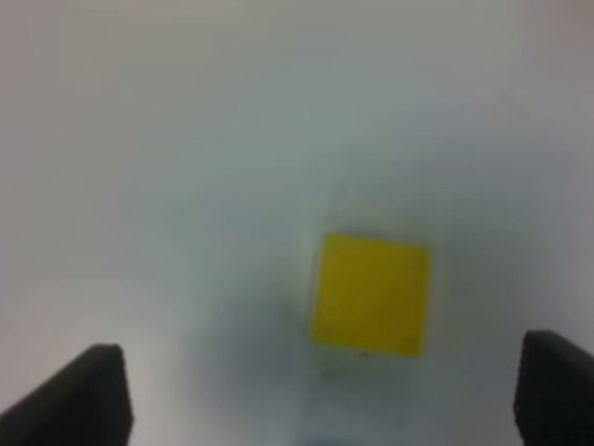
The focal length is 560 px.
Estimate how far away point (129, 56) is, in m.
0.254
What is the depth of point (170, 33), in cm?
25.7
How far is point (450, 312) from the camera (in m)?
0.242
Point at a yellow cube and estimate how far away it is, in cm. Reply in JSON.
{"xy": [371, 294], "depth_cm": 20.1}
